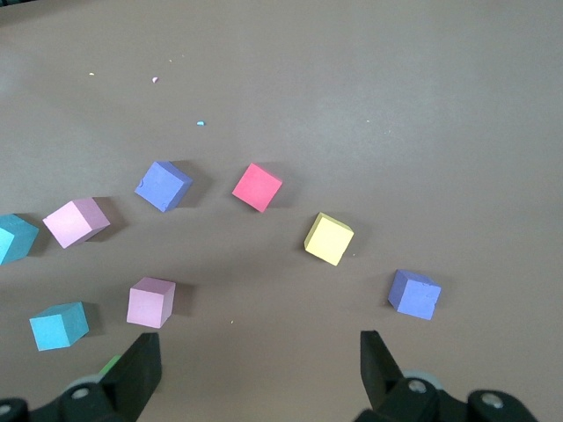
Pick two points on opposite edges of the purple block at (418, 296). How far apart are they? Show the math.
Actual span ~ 7.7 cm
Edge pixels: (391, 287), (436, 302)
Apparent span = sqrt((436 - 391)**2 + (302 - 287)**2) = 47 px
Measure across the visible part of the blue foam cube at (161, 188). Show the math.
Actual span ~ 7.3 cm
Edge pixels: (151, 203), (177, 168)
Apparent span = sqrt((177 - 151)**2 + (203 - 168)**2) = 44 px
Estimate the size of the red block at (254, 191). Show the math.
Actual span ~ 5.9 cm
Edge pixels: (247, 203), (267, 172)
Apparent span = sqrt((267 - 247)**2 + (203 - 172)**2) = 37 px
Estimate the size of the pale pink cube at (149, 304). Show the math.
Actual span ~ 8.2 cm
Edge pixels: (147, 325), (154, 278)
Apparent span = sqrt((154 - 147)**2 + (325 - 278)**2) = 48 px
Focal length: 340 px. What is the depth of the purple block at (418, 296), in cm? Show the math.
Distance from the camera = focal length * actual span / apparent span = 340 * 7.7 / 47 = 55.7 cm
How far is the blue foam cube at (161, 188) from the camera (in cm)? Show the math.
Distance from the camera = focal length * actual span / apparent span = 340 * 7.3 / 44 = 56.4 cm
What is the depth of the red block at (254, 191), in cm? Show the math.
Distance from the camera = focal length * actual span / apparent span = 340 * 5.9 / 37 = 54.2 cm
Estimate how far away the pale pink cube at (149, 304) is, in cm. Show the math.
Distance from the camera = focal length * actual span / apparent span = 340 * 8.2 / 48 = 58.1 cm
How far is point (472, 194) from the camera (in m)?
0.593
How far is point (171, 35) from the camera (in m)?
0.575
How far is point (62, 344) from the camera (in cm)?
59.3
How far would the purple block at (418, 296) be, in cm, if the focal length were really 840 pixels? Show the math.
Distance from the camera = focal length * actual span / apparent span = 840 * 7.7 / 47 = 137.6 cm
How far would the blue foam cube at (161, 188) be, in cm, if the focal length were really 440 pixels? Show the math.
Distance from the camera = focal length * actual span / apparent span = 440 * 7.3 / 44 = 73.0 cm
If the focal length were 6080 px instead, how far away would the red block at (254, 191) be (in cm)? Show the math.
Distance from the camera = focal length * actual span / apparent span = 6080 * 5.9 / 37 = 969.5 cm
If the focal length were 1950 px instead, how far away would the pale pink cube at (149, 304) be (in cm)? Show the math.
Distance from the camera = focal length * actual span / apparent span = 1950 * 8.2 / 48 = 333.1 cm
